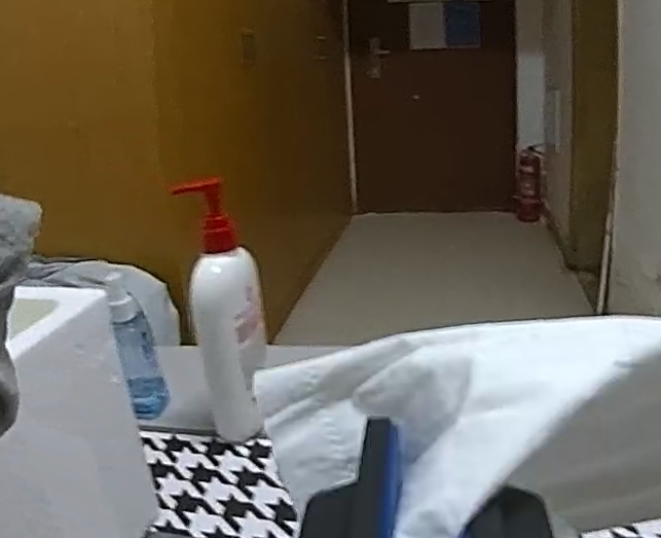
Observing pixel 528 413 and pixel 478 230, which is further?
pixel 478 230

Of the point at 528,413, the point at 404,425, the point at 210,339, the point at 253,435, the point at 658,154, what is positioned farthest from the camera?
the point at 658,154

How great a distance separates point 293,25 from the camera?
2620mm

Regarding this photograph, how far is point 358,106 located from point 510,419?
3917 mm

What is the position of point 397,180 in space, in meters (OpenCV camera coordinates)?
(0.420, -0.563, 3.974)

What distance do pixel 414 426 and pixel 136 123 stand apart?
1517mm

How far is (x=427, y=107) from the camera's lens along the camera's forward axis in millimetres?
3785

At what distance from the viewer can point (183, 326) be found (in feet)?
5.441

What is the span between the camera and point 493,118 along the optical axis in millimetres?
3726

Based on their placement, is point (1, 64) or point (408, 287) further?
point (408, 287)

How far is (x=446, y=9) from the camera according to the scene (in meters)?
3.565

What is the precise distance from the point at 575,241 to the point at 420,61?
62.51 inches

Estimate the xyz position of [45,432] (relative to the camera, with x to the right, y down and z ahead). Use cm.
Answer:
(-14.8, 8.2, 29.2)

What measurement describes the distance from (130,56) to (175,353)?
1.060 metres

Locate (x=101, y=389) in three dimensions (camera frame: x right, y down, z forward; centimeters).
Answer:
(-13.4, 6.8, 34.3)

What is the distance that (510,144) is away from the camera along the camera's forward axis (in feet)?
12.324

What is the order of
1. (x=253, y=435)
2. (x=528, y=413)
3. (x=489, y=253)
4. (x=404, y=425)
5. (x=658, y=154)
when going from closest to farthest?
(x=528, y=413) < (x=404, y=425) < (x=253, y=435) < (x=658, y=154) < (x=489, y=253)

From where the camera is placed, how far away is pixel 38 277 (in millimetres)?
1593

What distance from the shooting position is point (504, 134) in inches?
147.39

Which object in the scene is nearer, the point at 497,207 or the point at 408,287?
the point at 408,287

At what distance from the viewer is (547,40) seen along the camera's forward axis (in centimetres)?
331.8

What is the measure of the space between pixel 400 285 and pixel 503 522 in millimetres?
2791

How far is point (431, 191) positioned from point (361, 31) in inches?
43.77
